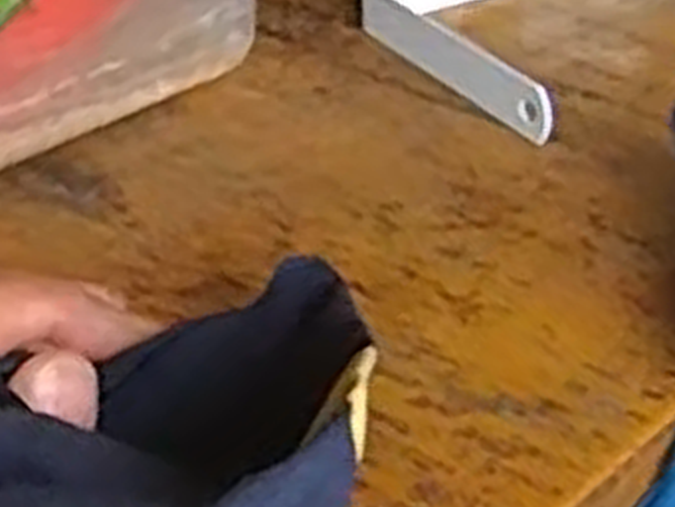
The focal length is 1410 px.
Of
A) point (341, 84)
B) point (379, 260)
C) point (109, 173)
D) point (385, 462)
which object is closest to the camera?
point (385, 462)

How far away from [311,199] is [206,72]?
0.203 feet

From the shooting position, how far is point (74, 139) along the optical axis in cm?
38.6

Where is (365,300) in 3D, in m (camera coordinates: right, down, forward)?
(0.006, 0.011, 0.320)

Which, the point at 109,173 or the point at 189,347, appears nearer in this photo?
the point at 189,347

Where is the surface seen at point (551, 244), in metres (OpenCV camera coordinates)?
(0.051, -0.002, 0.339)

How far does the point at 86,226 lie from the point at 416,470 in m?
0.12

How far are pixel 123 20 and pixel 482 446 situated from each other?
0.528 feet

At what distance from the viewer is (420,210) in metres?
0.35

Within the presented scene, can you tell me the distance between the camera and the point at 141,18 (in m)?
0.37

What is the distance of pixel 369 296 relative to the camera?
1.053ft

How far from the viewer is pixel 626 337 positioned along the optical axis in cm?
30.5

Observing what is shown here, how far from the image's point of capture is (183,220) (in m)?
0.35

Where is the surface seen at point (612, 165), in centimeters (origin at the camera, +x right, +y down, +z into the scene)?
(7.2, -2.3, 37.1)

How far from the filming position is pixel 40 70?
355 millimetres

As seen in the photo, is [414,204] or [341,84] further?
[341,84]

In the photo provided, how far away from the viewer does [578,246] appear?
339 millimetres

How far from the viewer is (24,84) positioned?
35.3 centimetres

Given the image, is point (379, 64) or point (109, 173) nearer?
point (109, 173)

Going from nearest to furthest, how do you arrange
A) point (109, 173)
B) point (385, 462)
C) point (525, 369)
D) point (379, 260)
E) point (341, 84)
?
point (385, 462), point (525, 369), point (379, 260), point (109, 173), point (341, 84)

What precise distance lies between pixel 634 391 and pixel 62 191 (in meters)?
0.16

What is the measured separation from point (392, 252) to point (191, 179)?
0.07 m

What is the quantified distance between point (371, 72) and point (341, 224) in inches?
3.64
